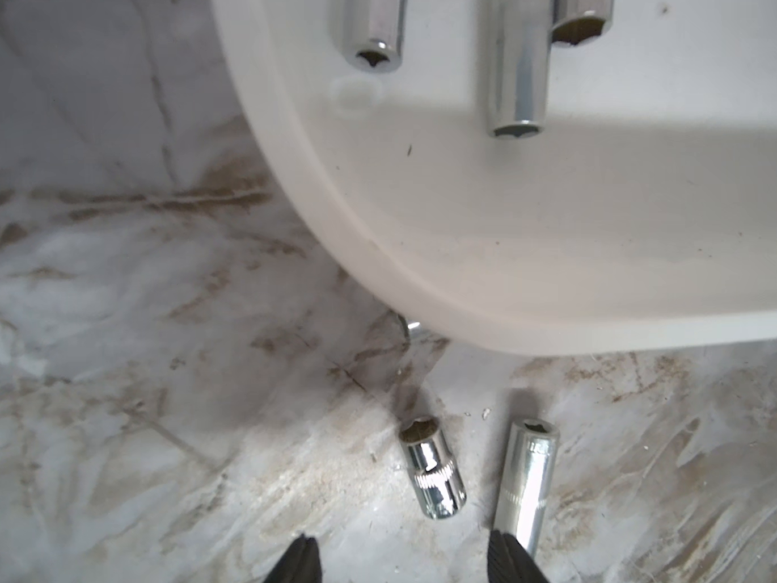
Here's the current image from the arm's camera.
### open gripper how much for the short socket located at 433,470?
Something like 1.5 centimetres.

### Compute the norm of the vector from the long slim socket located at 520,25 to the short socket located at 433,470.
My estimate is 12.2 centimetres.

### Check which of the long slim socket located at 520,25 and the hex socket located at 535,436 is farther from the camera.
Farther: the hex socket

